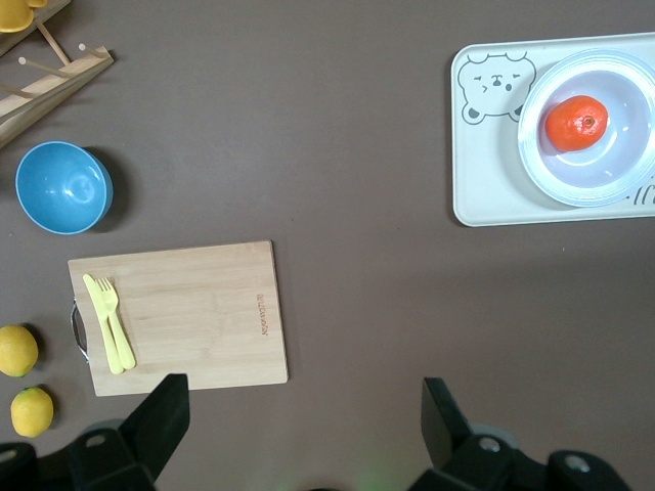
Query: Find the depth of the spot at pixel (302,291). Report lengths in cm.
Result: 64.5
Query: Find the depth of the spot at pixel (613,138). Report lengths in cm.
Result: 59.7
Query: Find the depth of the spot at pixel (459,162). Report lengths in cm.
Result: 60.6
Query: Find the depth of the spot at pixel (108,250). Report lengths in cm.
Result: 63.9
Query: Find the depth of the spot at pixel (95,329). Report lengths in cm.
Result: 64.8
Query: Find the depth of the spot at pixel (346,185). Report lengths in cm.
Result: 61.8
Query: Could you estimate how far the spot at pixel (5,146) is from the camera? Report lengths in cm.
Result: 61.7
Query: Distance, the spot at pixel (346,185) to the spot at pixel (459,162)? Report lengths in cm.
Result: 17.6
